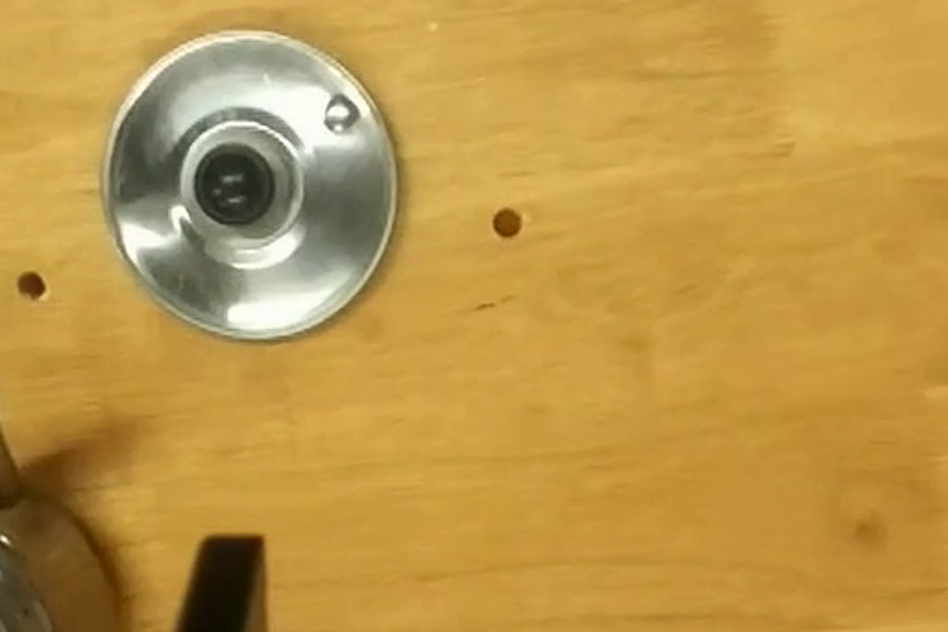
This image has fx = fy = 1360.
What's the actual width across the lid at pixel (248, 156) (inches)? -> My estimate is 3.6 in.
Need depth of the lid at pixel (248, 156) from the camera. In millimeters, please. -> Maybe 407 mm.
